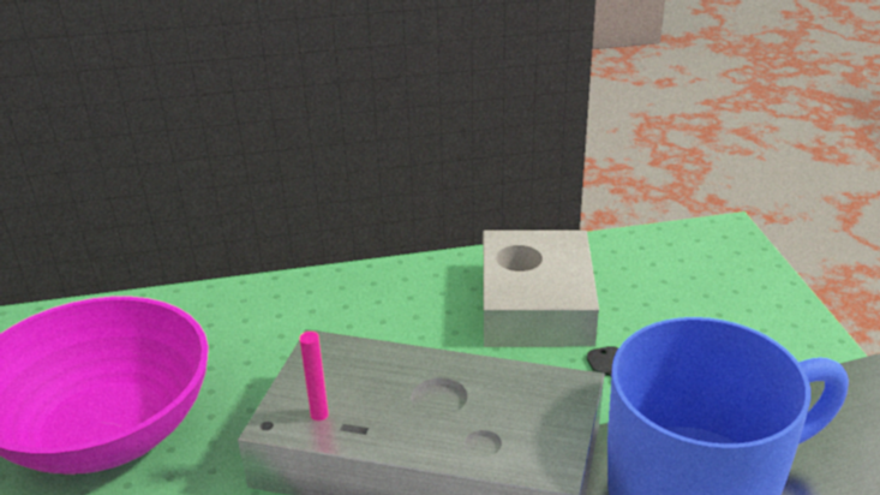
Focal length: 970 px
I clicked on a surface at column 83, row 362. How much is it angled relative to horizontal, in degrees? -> 48 degrees.
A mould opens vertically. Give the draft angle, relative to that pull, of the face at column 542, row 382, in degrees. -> 90 degrees.
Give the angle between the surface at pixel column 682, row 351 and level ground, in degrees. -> 89 degrees.
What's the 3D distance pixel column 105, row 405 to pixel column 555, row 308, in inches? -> 9 inches.
